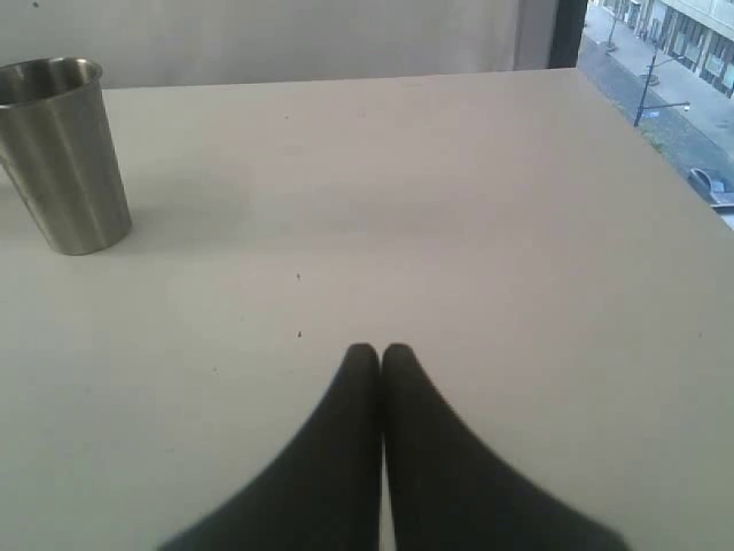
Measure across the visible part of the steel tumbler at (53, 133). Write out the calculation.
Real size ≈ 14.5 cm
Endpoints: (40, 60), (77, 254)
Apparent size = √((77 - 40)² + (254 - 60)²) = 197 px
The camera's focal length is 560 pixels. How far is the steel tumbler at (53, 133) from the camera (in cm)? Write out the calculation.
Depth = focal length · real size / apparent size = 560 · 14.5 / 197 = 41.2 cm
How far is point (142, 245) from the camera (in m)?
0.45
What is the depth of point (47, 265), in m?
0.42
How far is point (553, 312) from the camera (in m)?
0.37
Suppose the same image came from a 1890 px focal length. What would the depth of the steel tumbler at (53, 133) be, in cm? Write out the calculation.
Depth = focal length · real size / apparent size = 1890 · 14.5 / 197 = 139.1 cm
